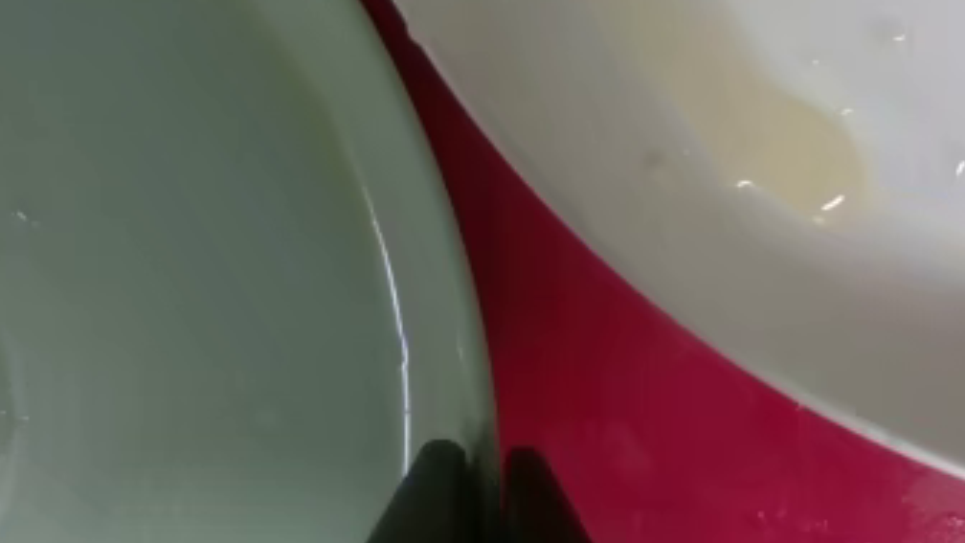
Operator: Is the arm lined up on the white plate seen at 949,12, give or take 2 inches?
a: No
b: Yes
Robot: a
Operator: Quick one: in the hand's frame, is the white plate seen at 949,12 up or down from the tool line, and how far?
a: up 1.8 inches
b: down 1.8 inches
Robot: a
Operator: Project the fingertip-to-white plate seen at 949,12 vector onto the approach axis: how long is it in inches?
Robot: 0.7 inches
